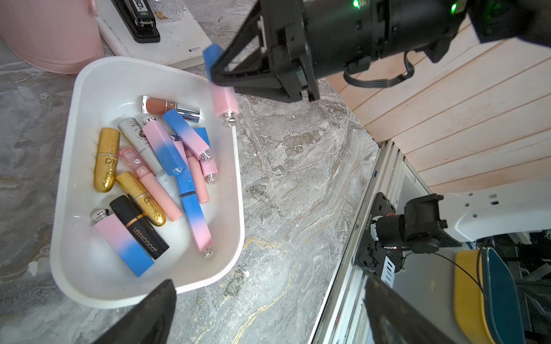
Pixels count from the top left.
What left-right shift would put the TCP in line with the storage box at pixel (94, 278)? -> Left 6.7 inches
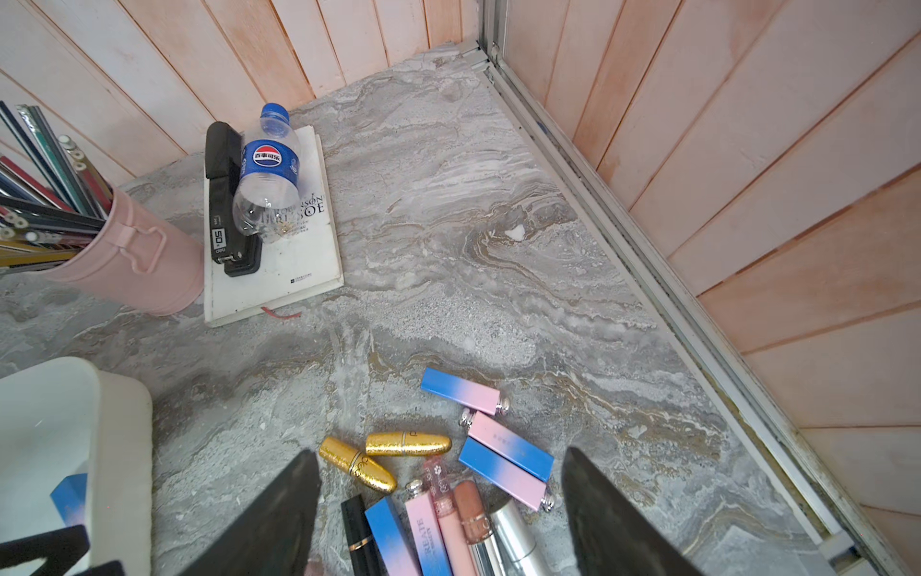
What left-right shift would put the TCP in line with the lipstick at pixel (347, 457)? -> Left 3.3 inches
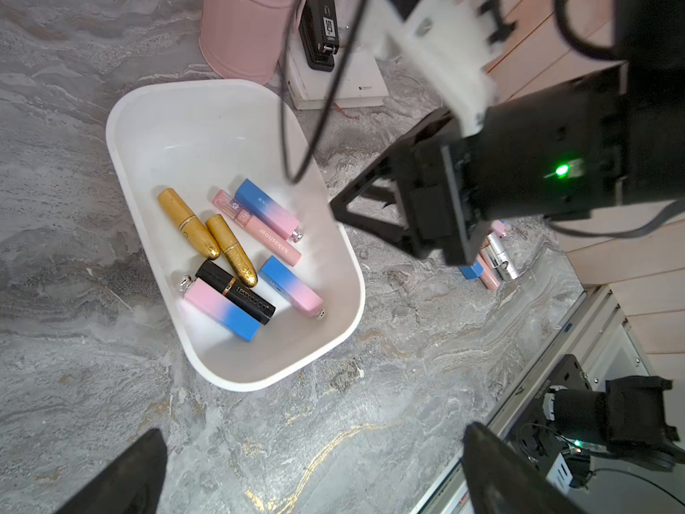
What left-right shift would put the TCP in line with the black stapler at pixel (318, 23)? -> Right 0.2 inches
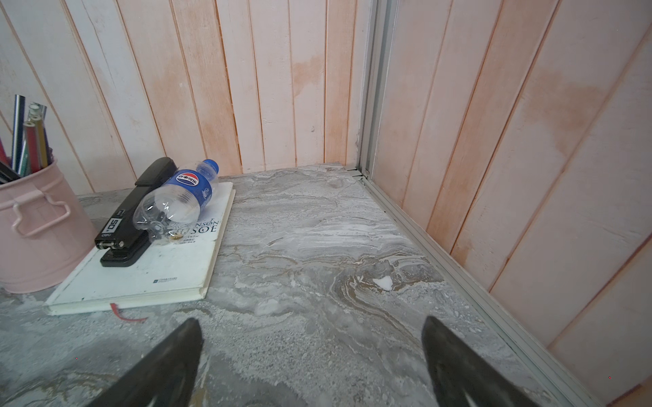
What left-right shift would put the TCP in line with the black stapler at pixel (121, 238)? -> Left 8.4 inches
